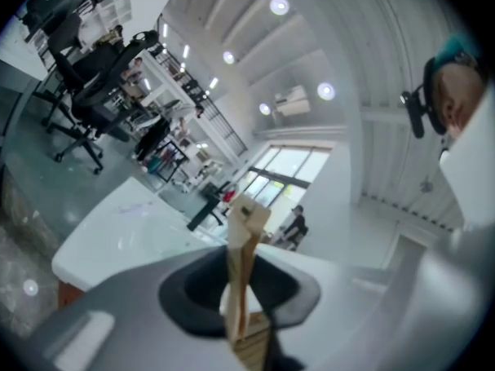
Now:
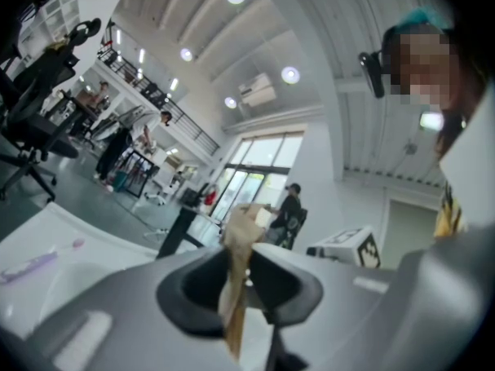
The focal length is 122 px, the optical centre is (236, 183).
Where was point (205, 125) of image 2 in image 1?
[237, 127]
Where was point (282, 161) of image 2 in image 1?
[304, 174]
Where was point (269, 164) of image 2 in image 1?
[291, 175]
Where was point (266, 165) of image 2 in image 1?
[288, 175]
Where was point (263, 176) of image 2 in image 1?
[283, 185]
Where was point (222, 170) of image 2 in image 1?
[245, 171]
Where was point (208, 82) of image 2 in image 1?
[246, 86]
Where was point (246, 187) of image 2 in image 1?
[265, 193]
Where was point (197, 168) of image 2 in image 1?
[222, 165]
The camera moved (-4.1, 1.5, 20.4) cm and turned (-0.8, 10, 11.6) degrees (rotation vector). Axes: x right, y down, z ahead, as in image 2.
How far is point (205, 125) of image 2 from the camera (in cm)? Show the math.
Match in image 1: (237, 127)
Lens distortion: small
Corrected for the turn = (237, 127) rotated by (0.8, -10, -11.6) degrees = (204, 127)
Disparity in y = 127 − 125 = 2 px, too small to triangulate
Estimated depth ≈ 563.0 cm
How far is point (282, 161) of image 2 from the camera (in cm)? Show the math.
Match in image 1: (304, 174)
Lens distortion: too large to triangulate
Estimated depth ≈ 391.6 cm
